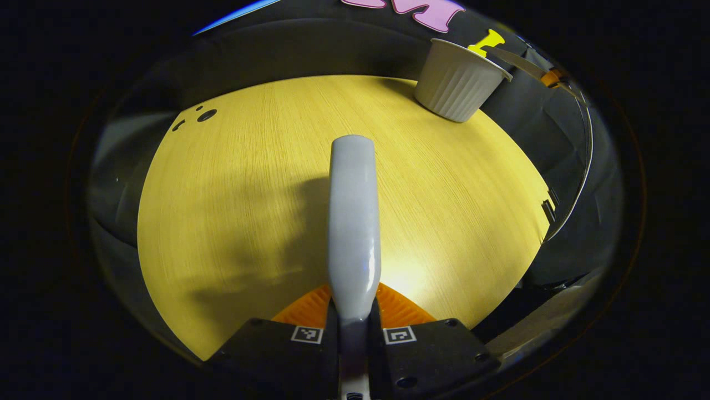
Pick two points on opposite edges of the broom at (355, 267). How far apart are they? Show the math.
Actual size ≈ 3.0 cm
Edges: (328, 267), (380, 267)
Size in pixels = 380 - 328 = 52 px
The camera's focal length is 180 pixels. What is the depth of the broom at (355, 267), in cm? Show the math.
Depth = focal length × actual size / size in pixels = 180 × 3.0 / 52 = 10.4 cm
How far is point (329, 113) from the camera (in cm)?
24.0
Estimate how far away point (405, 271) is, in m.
0.161
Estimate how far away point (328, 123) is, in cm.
22.9
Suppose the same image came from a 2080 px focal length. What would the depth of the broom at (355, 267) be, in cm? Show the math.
Depth = focal length × actual size / size in pixels = 2080 × 3.0 / 52 = 120.0 cm
